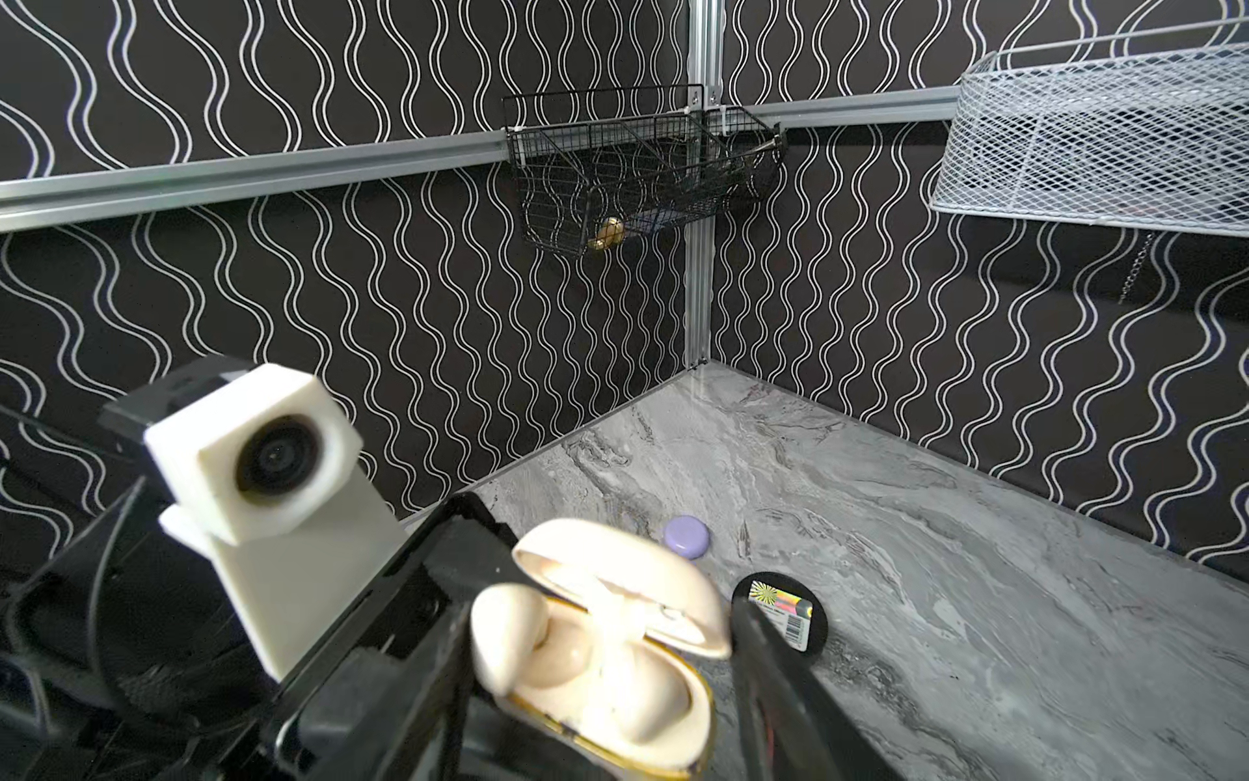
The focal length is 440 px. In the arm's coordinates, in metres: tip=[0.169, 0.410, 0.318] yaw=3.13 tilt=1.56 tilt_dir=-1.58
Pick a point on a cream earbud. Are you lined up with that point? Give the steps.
Cream earbud: pixel (509, 616)
Where the gripper would land if it went straight down: (608, 636)
Gap right in the image ≈ -0.019 m
Gap up in the image ≈ -0.003 m
Image right, in the arm's axes = (cos(yaw), sin(yaw)) = (cos(3.13), sin(3.13)) = (-1.000, 0.012)
Image up, in the arm's axes = (-sin(yaw), cos(yaw)) = (-0.012, -1.000)
Move = gap right * image right + gap up * image up = -0.019 * (-1.000, 0.012) + (-0.003) * (-0.012, -1.000) = (0.019, 0.003) m
Target = tip + move = (0.169, 0.410) + (0.019, 0.003) = (0.188, 0.413) m
Distance to move = sqrt(0.019^2 + 0.003^2) = 0.019 m
Lined up (within 0.02 m)? 0.019 < 0.02, so yes
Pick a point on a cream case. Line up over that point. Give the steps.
Cream case: pixel (574, 665)
Where the gripper would land if it went straight down: (608, 636)
Gap right in the image ≈ -0.008 m
Gap up in the image ≈ -0.003 m
Image right, in the arm's axes = (cos(yaw), sin(yaw)) = (cos(3.13), sin(3.13)) = (-1.000, 0.012)
Image up, in the arm's axes = (-sin(yaw), cos(yaw)) = (-0.012, -1.000)
Move = gap right * image right + gap up * image up = -0.008 * (-1.000, 0.012) + (-0.003) * (-0.012, -1.000) = (0.008, 0.003) m
Target = tip + move = (0.169, 0.410) + (0.008, 0.003) = (0.177, 0.413) m
Distance to move = sqrt(0.008^2 + 0.003^2) = 0.009 m
Lined up already (within 0.02 m)? 0.009 < 0.02, so yes
